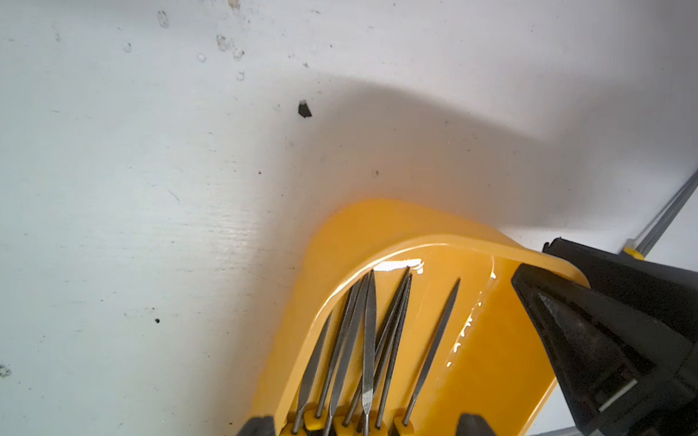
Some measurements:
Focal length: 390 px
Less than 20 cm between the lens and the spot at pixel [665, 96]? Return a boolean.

False

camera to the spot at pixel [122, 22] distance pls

15.4 cm

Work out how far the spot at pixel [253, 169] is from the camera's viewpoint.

19.1 cm

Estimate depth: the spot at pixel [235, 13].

16.2 cm

